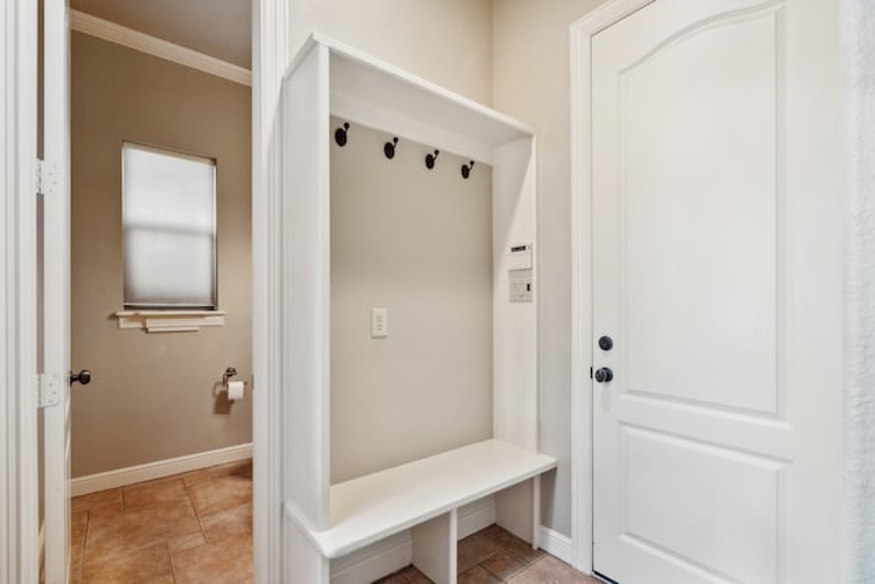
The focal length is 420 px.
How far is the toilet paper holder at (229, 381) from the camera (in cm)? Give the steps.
Edge pixels: (230, 366), (230, 401)
Actual size: about 26.0 cm
Apparent size = 401 - 366 = 35 px
Distance from the camera = focal length * actual size / apparent size = 420 * 26.0 / 35 = 312.0 cm
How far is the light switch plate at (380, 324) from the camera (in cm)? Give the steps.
Edge pixels: (379, 307), (379, 338)
Actual size: about 13.4 cm
Apparent size = 338 - 307 = 31 px
Distance from the camera = focal length * actual size / apparent size = 420 * 13.4 / 31 = 181.5 cm
